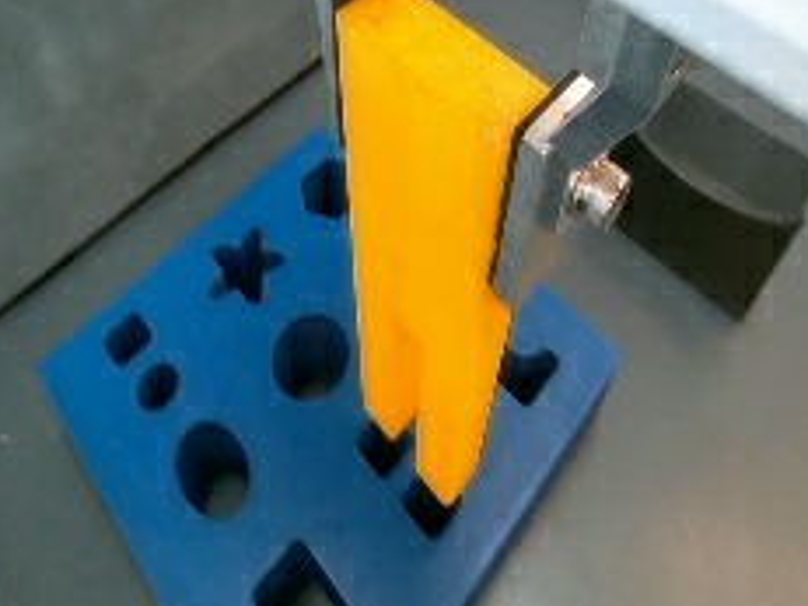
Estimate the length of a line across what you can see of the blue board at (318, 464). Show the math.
Real size ≈ 23.5 cm
Edges: (101, 311), (482, 579)
Size in pixels = √((482 − 101)² + (579 − 311)²) = 466 px
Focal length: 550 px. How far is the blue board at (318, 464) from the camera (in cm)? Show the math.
Distance = focal length × real size / size in pixels = 550 × 23.5 / 466 = 27.7 cm
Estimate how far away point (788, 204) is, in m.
0.389
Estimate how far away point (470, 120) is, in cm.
11.6
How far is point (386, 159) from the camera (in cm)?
14.4
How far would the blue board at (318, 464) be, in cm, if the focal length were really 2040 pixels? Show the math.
Distance = focal length × real size / size in pixels = 2040 × 23.5 / 466 = 102.9 cm
